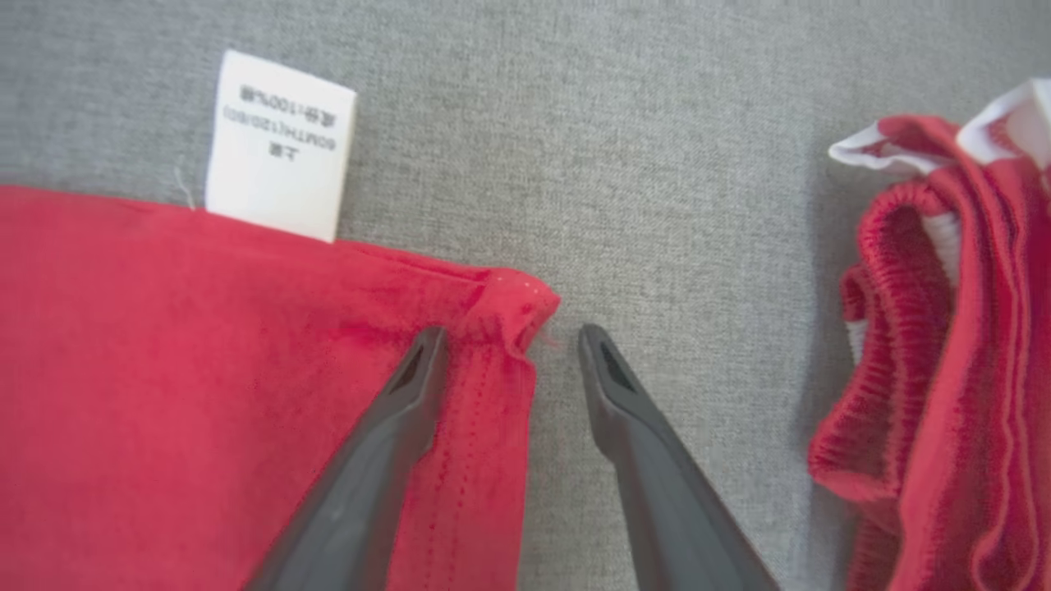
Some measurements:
Question: the care label @ (x=282, y=138), width
[a] 13 cm
[b] 6 cm
[c] 3 cm
Answer: [c]

